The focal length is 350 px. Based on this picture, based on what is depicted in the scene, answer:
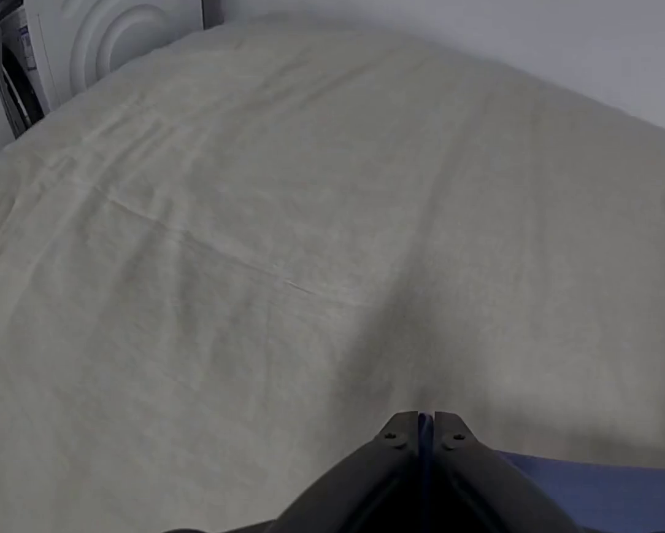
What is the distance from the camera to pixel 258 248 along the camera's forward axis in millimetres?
281

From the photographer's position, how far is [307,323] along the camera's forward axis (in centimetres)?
23.9

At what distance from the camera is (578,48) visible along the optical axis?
0.58m

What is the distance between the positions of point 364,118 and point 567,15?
643mm

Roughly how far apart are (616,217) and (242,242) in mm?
395

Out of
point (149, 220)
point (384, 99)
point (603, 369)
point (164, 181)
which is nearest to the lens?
point (603, 369)

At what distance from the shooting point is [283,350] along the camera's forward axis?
0.746ft

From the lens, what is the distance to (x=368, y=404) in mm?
203

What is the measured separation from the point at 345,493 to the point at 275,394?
14.9 centimetres

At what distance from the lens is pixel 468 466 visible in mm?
72

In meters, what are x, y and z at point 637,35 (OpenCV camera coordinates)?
(0.666, -0.564, 0.465)

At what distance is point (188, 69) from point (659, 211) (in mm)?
801

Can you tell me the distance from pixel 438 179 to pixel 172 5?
0.97 meters

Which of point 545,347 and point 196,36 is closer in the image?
point 545,347

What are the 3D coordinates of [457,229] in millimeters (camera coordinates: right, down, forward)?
(108, -33, 288)

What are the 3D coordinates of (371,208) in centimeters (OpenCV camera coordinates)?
(3.4, -5.2, 30.6)

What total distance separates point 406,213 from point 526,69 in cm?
71.6

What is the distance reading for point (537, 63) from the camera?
2.173 ft

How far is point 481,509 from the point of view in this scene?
0.06m

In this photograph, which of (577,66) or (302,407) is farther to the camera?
(577,66)

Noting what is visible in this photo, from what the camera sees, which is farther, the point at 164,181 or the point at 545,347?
the point at 164,181

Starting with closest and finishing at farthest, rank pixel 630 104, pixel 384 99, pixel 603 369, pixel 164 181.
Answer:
pixel 603 369, pixel 164 181, pixel 384 99, pixel 630 104

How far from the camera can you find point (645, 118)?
0.58 meters
